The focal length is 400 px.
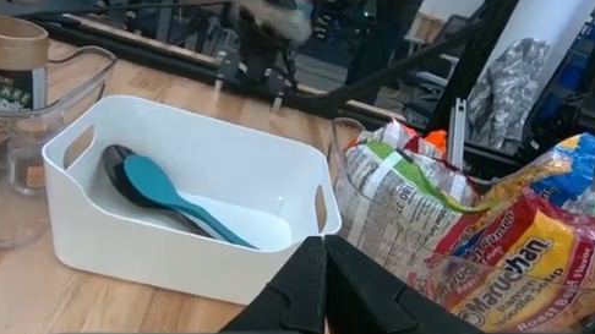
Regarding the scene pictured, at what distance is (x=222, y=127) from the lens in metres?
0.368

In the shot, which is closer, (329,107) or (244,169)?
(244,169)

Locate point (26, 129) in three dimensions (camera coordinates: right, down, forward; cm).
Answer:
(-17.5, -2.4, 25.1)

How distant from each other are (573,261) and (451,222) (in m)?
0.102

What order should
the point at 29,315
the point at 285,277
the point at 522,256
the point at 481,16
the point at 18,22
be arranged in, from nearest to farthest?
the point at 285,277, the point at 29,315, the point at 522,256, the point at 18,22, the point at 481,16

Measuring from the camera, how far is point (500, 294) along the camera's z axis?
29.5cm

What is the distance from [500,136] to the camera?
2.348 meters

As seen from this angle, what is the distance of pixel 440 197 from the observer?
260 mm

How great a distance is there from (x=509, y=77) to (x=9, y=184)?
2.412 m

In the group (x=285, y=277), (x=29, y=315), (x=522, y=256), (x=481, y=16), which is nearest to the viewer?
(x=285, y=277)

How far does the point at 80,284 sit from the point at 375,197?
0.212m

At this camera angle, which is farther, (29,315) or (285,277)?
(29,315)

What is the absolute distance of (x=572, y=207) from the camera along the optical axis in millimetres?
295

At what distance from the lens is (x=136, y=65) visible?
0.702m

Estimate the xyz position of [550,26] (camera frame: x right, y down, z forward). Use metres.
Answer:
(1.440, -0.801, 2.296)

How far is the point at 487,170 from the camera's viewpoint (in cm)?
80.1

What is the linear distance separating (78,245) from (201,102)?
0.410m

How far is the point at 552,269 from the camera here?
281 millimetres

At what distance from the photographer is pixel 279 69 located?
2.444 ft

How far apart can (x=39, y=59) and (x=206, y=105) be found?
322 millimetres

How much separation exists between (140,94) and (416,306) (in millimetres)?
598

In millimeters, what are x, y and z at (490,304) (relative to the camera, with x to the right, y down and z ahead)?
(149, 106, 301)

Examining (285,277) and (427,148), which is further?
(427,148)
